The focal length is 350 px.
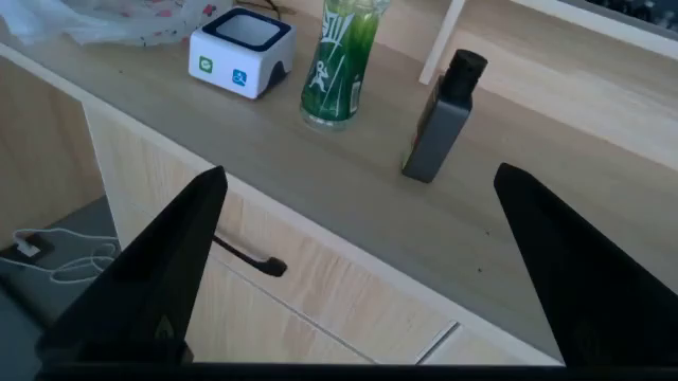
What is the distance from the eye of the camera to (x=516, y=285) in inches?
13.30

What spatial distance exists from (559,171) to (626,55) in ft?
0.744

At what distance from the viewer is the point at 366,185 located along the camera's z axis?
0.386m

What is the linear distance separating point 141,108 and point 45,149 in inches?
44.79

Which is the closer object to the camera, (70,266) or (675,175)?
(675,175)

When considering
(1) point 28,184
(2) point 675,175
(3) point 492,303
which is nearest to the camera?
(3) point 492,303

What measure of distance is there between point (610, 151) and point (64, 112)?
154.3 centimetres

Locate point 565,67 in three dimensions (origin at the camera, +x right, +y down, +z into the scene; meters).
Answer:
(0.393, -0.207, 0.590)

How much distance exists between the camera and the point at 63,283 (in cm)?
127.7

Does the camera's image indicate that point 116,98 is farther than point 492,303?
Yes

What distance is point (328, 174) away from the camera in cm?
38.5

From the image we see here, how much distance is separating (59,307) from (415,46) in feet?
4.696

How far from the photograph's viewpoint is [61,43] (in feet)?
1.463

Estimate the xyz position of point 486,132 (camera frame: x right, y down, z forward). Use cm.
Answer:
(23.4, -8.6, 53.6)

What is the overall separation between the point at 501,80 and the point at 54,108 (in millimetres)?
1356

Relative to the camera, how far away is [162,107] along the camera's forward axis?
40.3 cm

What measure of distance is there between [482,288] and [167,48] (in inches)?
20.06

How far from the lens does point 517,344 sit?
0.300 meters

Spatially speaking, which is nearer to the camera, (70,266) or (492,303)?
(492,303)

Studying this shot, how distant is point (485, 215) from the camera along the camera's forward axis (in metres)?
0.397

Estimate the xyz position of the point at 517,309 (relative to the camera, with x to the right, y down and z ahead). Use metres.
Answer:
(0.168, 0.112, 0.319)

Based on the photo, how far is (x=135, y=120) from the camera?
14.91 inches

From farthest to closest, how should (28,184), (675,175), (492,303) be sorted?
(28,184) > (675,175) > (492,303)
